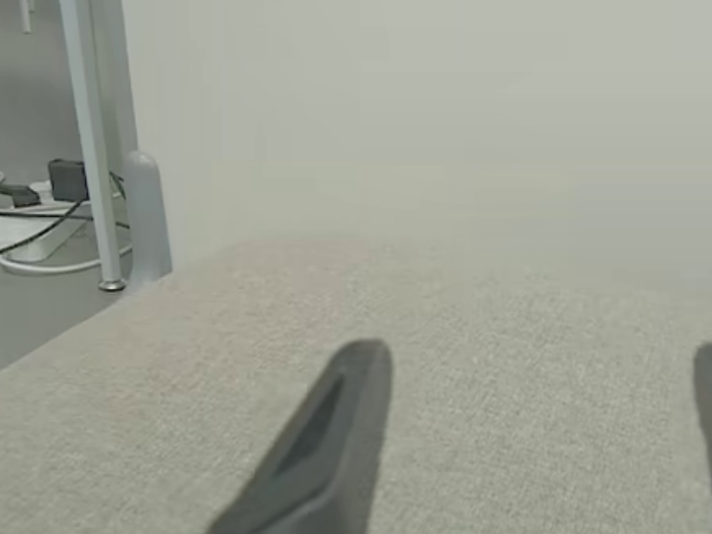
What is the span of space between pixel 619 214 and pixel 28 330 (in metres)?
0.837

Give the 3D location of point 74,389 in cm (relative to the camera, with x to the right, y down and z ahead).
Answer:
(-11.6, 5.3, 37.6)

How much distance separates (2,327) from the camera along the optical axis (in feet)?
4.020

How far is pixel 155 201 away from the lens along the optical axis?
102.6 centimetres

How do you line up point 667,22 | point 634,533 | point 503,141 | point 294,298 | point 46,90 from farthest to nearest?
point 46,90 > point 503,141 > point 667,22 > point 294,298 > point 634,533

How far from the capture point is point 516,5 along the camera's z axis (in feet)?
2.323

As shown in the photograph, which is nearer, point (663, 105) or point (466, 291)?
point (466, 291)

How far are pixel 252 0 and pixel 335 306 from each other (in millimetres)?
512

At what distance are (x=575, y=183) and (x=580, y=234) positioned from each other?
52 mm

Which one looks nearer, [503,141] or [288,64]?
[503,141]

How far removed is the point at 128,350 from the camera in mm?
405

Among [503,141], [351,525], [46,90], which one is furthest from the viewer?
[46,90]

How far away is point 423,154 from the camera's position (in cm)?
81.5

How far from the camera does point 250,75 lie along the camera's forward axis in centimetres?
88.3

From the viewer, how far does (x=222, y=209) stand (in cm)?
97.9

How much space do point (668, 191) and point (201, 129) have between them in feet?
1.686

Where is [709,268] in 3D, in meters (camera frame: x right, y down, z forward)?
(0.327, 0.000, 0.703)

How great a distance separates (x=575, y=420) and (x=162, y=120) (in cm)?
74.7

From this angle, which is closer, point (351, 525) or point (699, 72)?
point (351, 525)

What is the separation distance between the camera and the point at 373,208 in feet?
2.863

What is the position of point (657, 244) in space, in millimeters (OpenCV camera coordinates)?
(281, -23, 721)

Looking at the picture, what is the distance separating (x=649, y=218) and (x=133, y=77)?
1.913 feet

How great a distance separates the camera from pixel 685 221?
69.9 cm
